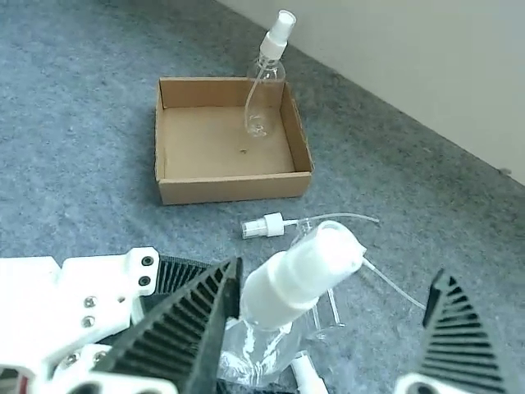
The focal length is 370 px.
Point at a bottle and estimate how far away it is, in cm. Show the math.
Position in the image: (267, 73)
Endpoints: (248, 69), (285, 76)
Apparent size = √((285 − 248)² + (76 − 69)²) = 38 px
Physical size ≈ 4.0 cm
Depth = focal length × physical size ÷ apparent size = 370 × 4.0 ÷ 38 = 38.9 cm
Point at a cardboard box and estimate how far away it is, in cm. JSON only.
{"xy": [208, 160], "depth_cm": 42.2}
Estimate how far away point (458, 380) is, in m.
0.077
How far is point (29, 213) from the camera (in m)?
0.357
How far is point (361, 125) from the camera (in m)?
0.491
